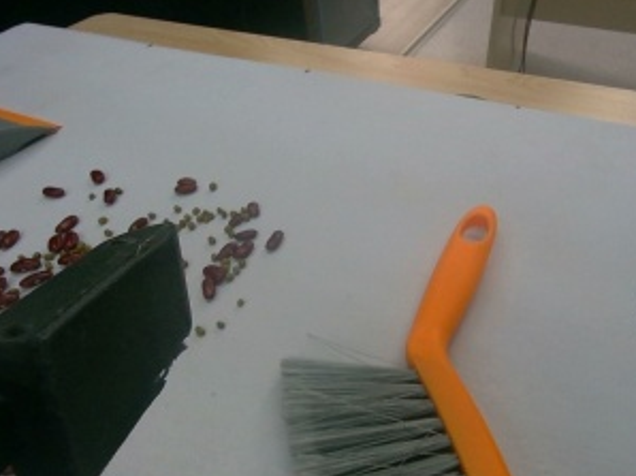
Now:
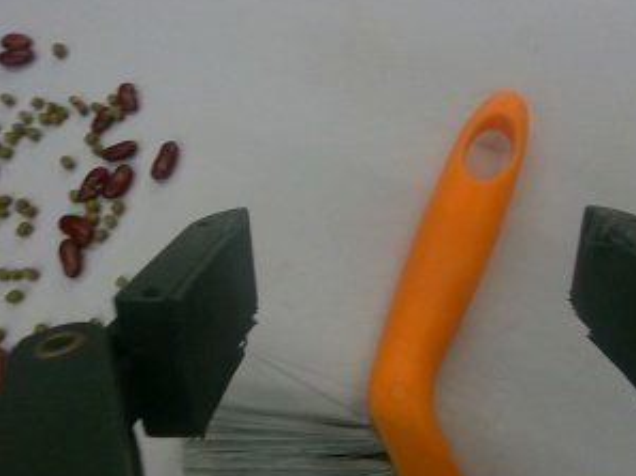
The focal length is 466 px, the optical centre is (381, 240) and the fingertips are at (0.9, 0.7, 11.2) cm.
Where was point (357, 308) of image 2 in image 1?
[395, 317]
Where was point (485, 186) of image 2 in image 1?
[475, 246]
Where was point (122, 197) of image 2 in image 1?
[245, 258]
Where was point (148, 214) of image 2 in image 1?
[260, 268]
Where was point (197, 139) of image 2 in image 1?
[295, 231]
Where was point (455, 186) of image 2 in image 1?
[456, 247]
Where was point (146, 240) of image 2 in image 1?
[256, 282]
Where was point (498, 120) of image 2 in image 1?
[479, 217]
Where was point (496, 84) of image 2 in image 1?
[477, 202]
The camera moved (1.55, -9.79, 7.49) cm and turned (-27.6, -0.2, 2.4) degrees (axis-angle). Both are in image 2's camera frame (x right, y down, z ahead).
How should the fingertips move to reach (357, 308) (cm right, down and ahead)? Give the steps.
Same point in image 1: (395, 317)
Lens distortion: small
With the camera's turn undone = (395, 317) rotated by (27.6, 0.2, -2.4) degrees = (396, 86)
Parallax in y = 86 − 308 = -222 px
Pixels from centre = 86 − 240 = -154 px
Depth = (focal length × move down − pixels from centre × move ahead) ÷ parallax = (466 × (-9.79) − (-154) × 7.49) ÷ (-222) = (-4562.14 − (-1153.46)) ÷ (-222) = -3408.68 ÷ (-222) = 15.4 cm
Right of the camera = (x − centre x) × depth ÷ focal length = (357 − 381) × 15.4 ÷ 466 = -0.8 cm
Down from the camera = (y − centre y) × depth ÷ focal length = (308 − 240) × 15.4 ÷ 466 = 2.2 cm
Offset = (right, down, depth) − fingertips = (-0.8, 2.2, 15.4) − (0.9, 0.7, 11.2) = (-1.7, 1.5, 4.2) cm
Between the fingers? no
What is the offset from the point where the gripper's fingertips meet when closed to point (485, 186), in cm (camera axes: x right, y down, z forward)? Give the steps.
Same point in image 1: (475, 246)
Lens distortion: small
With the camera's turn undone = (475, 246) rotated by (27.6, 0.2, -2.4) degrees = (483, -1)
Parallax in y = -1 − 186 = -187 px
Pixels from centre = -1 − 240 = -241 px
Depth = (focal length × move down − pixels from centre × move ahead) ÷ parallax = (466 × (-9.79) − (-241) × 7.49) ÷ (-187) = (-4562.14 − (-1805.09)) ÷ (-187) = -2757.05 ÷ (-187) = 14.7 cm
Right of the camera = (x − centre x) × depth ÷ focal length = (485 − 381) × 14.7 ÷ 466 = 3.3 cm
Down from the camera = (y − centre y) × depth ÷ focal length = (186 − 240) × 14.7 ÷ 466 = -1.7 cm
Offset = (right, down, depth) − fingertips = (3.3, -1.7, 14.7) − (0.9, 0.7, 11.2) = (2.4, -2.4, 3.5) cm
Between the fingers? no
